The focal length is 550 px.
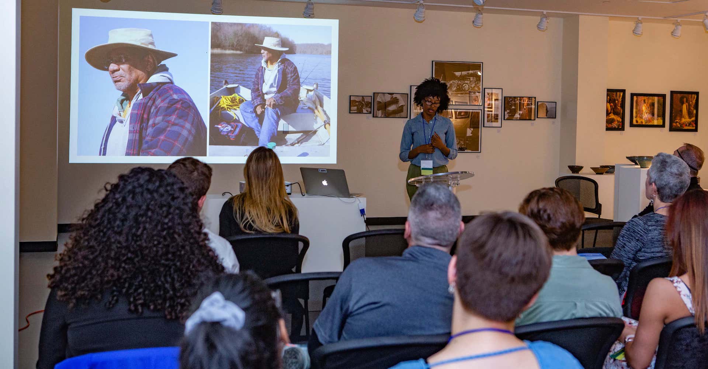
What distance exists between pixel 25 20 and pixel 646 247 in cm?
589

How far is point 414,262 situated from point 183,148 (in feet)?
14.1

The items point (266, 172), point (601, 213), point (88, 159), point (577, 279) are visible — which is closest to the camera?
point (577, 279)

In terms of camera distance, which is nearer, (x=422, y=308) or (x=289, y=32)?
(x=422, y=308)

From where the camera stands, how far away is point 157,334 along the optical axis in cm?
138

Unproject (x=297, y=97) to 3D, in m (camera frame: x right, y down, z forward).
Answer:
(-0.58, -0.88, 5.57)

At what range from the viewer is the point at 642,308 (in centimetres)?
175

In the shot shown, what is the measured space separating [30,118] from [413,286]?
5.37 metres

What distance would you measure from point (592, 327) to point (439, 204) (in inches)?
21.5

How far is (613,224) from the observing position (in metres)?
3.16

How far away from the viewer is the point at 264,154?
122 inches

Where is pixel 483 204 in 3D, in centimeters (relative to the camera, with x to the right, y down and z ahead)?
(190, 30, 805)

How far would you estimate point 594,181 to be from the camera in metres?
5.62

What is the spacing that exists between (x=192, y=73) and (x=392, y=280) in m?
4.42

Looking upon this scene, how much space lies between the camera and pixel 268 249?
2500 millimetres

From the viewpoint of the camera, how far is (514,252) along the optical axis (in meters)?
1.02

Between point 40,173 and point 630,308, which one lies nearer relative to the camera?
point 630,308

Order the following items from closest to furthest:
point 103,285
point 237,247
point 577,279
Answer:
point 103,285 < point 577,279 < point 237,247

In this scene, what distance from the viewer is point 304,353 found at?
1590mm

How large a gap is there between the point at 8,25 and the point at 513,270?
1919 mm

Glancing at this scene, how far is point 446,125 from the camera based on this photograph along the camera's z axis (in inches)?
212

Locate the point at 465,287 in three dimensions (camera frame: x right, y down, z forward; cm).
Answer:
(22, 20, 106)

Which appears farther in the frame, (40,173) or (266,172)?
(40,173)
